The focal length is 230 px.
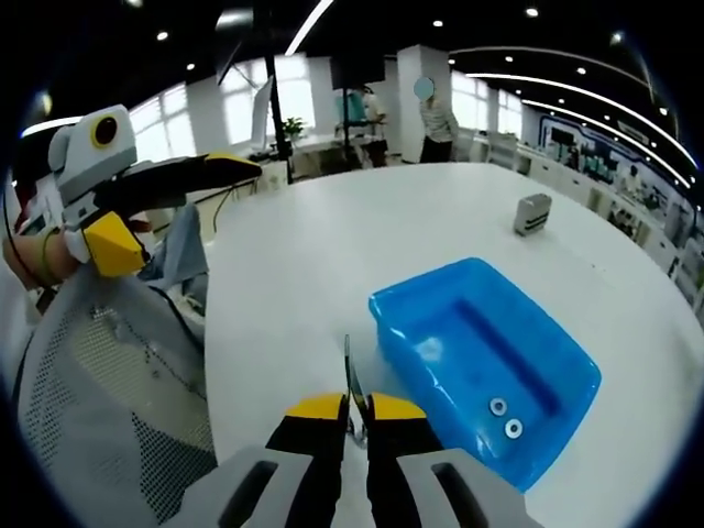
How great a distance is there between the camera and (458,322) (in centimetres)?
20.2

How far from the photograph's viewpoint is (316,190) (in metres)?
0.54

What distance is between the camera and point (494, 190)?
527mm

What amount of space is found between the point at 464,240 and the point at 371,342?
22.8cm

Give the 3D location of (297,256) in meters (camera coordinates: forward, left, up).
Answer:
(0.313, 0.079, 0.037)

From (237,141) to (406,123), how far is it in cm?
299.0

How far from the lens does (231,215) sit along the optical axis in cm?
48.4

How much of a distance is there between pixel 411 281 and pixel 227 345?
18.5 centimetres

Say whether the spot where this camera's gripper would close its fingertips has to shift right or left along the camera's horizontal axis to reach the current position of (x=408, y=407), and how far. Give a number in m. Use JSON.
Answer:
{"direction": "right", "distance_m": 0.019}

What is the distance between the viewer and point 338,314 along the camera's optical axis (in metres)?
0.23

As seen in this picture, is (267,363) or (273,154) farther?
(273,154)

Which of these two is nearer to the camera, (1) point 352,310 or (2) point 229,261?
(1) point 352,310

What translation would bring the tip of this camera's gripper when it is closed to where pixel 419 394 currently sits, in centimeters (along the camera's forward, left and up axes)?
(1.6, -4.0, -1.4)

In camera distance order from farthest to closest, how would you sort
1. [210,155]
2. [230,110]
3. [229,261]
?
[230,110] > [229,261] > [210,155]

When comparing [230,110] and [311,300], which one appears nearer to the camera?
[311,300]

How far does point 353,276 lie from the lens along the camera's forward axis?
0.27 m

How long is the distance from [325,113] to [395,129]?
140.2 cm

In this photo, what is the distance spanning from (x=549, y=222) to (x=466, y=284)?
0.41 m

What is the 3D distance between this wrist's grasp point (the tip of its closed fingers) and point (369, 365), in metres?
0.06

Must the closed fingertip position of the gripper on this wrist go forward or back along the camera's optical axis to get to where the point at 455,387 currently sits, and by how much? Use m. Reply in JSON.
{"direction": "forward", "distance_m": 0.029}

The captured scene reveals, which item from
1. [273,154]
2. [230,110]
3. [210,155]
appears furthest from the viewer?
[230,110]

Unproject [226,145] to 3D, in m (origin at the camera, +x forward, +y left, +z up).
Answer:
(3.027, 2.203, 2.364)

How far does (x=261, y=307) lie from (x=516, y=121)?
6808 millimetres

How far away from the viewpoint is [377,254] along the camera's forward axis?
303mm

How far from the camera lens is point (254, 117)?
66.3cm

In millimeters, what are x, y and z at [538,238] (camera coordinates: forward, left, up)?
(326, -340, 84)

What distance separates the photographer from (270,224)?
1.336ft
